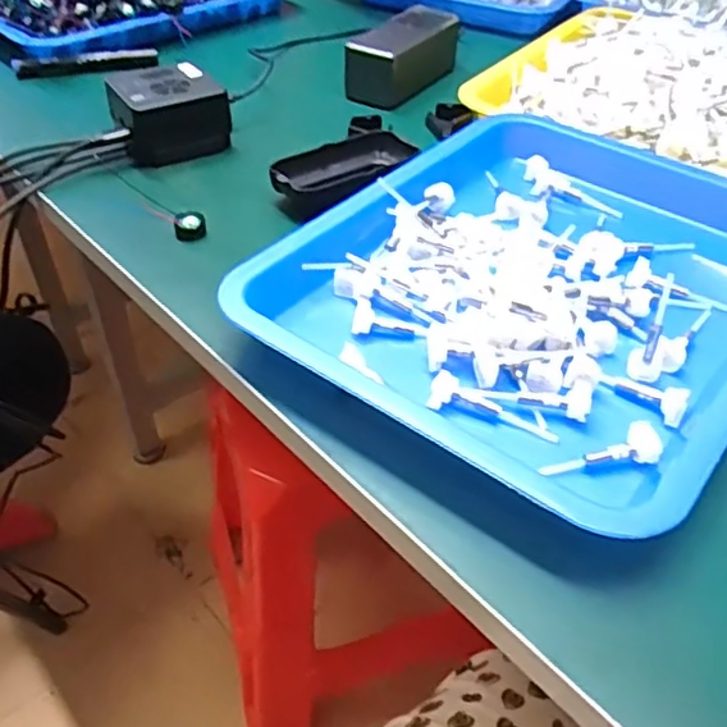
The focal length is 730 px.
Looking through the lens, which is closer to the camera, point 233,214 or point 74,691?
point 233,214

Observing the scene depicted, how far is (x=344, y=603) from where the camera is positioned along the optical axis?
0.83 m

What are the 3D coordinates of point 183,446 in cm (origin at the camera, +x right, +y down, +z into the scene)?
(-34.1, 15.7, 138.0)

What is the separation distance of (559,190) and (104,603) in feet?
3.01

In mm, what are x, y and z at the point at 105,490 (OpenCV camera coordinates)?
(-428, 212, 1207)

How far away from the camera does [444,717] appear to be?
20.03 inches

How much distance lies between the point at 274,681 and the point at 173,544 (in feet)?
1.21

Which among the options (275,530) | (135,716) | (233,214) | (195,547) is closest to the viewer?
(233,214)

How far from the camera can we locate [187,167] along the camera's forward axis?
0.58m

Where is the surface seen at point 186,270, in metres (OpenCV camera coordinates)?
(-0.116, -0.061, 0.475)

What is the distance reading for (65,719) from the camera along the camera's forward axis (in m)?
1.01

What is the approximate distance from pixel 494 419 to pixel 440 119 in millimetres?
348

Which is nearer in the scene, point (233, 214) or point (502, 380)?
point (502, 380)

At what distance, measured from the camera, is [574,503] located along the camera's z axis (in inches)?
12.00

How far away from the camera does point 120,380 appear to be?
1.23 metres

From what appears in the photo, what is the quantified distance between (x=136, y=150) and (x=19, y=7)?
279mm

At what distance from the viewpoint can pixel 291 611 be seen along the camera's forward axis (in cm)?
79.0

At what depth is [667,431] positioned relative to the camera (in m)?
0.36

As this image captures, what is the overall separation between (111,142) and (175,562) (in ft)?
2.54

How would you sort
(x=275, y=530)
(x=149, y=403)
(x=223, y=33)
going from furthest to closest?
(x=149, y=403)
(x=223, y=33)
(x=275, y=530)

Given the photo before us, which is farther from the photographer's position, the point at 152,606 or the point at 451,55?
the point at 152,606

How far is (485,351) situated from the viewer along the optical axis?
1.267ft

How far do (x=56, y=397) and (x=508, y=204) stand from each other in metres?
0.64
